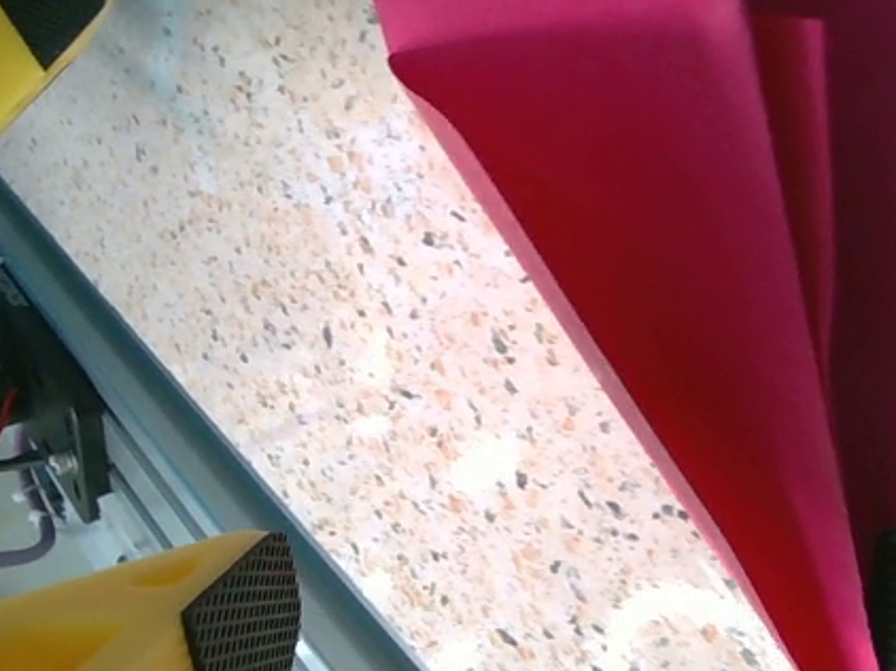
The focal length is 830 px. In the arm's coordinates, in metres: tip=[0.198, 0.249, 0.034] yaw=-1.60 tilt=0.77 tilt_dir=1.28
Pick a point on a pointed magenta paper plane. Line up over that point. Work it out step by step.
Pointed magenta paper plane: pixel (720, 37)
Going straight down, the gripper lands at: (689, 498)
Gap right in the image ≈ 0.005 m
Gap up in the image ≈ 0.058 m
Image right, in the arm's axes = (cos(yaw), sin(yaw)) = (cos(-1.60), sin(-1.60)) = (-0.029, -1.000)
Image up, in the arm's axes = (-sin(yaw), cos(yaw)) = (1.000, -0.029)
Move = gap right × image right + gap up × image up = 0.005 × (-0.029, -1.000) + 0.058 × (1.000, -0.029) = (0.058, -0.007) m
Goal = tip + move = (0.198, 0.249) + (0.058, -0.007) = (0.256, 0.242) m
Distance to move = √(0.058² + (-0.007)²) = 0.058 m
Lined up before moving (within 0.02 m)? 0.058 ≥ 0.02, so no
